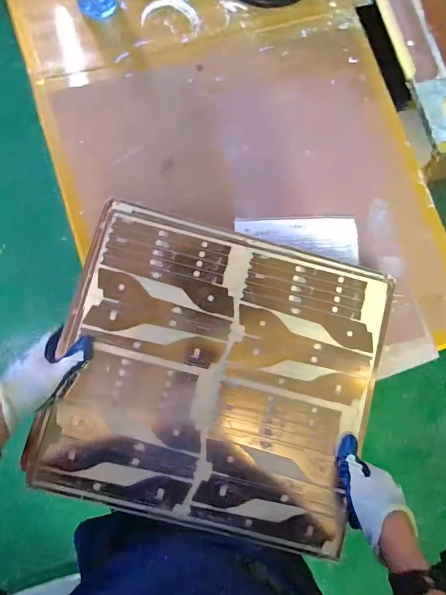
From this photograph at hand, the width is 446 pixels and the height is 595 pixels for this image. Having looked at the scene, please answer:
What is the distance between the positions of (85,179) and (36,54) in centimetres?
24.5

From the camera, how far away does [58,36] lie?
0.663m

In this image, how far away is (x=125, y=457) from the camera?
500 mm

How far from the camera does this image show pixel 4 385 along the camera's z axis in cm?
45.5

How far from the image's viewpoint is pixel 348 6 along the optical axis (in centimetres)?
73.5

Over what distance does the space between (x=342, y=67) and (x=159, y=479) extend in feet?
2.571

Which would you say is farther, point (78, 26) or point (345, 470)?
point (78, 26)

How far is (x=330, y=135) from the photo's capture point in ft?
2.200

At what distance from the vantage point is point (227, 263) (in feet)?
1.812

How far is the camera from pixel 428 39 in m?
0.730

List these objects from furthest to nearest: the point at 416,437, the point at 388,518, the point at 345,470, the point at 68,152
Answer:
the point at 416,437 → the point at 68,152 → the point at 345,470 → the point at 388,518

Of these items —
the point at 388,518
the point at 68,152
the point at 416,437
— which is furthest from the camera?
the point at 416,437

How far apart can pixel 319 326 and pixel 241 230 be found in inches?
8.57

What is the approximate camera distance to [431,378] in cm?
147.5

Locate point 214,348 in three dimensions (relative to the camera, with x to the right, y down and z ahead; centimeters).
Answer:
(-1.3, 7.5, 53.2)

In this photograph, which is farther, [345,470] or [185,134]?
[185,134]

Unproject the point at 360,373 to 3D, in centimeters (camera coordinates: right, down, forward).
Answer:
(20.0, 11.1, 53.7)

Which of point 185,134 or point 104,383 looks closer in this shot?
point 104,383

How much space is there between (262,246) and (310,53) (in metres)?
0.431

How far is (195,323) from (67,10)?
0.625 meters

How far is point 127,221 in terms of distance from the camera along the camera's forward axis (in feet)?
1.799

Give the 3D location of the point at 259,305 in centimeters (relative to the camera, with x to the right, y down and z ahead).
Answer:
(5.4, 1.2, 54.4)

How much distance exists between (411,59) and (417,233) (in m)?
0.360
